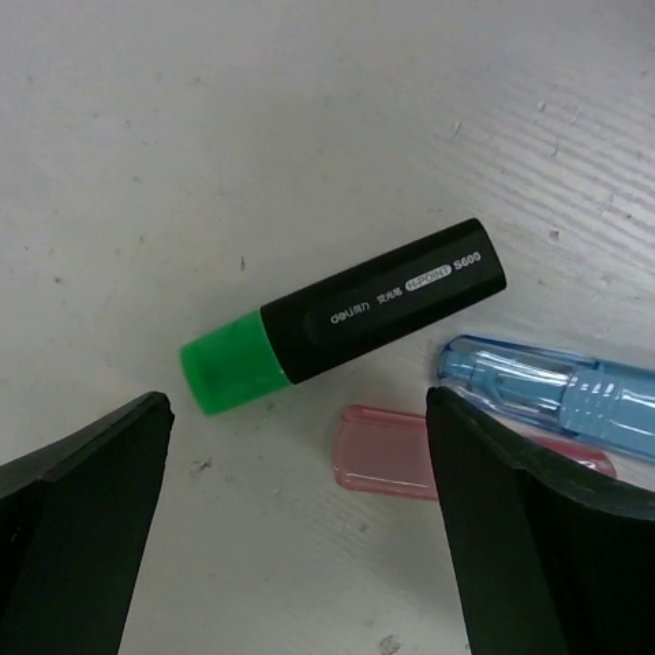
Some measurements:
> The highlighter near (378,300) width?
2.6 cm
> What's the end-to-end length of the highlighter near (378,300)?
10.4 cm
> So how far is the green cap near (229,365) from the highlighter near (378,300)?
5.1 cm
